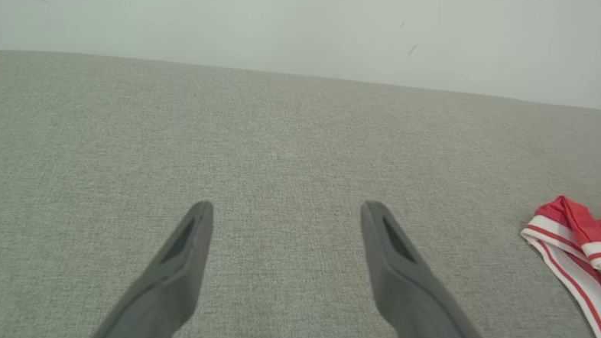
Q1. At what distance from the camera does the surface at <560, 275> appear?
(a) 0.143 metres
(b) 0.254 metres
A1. (b) 0.254 metres

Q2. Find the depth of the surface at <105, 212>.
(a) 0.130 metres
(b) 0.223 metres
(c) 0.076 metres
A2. (b) 0.223 metres

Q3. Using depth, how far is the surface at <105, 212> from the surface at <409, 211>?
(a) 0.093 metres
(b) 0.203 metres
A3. (b) 0.203 metres

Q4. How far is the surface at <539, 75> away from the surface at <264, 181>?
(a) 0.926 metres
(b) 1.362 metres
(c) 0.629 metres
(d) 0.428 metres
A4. (c) 0.629 metres

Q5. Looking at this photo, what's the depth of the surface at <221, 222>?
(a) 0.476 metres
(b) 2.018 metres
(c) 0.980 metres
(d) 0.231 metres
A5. (d) 0.231 metres

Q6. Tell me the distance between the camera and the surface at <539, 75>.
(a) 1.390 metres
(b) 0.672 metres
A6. (b) 0.672 metres

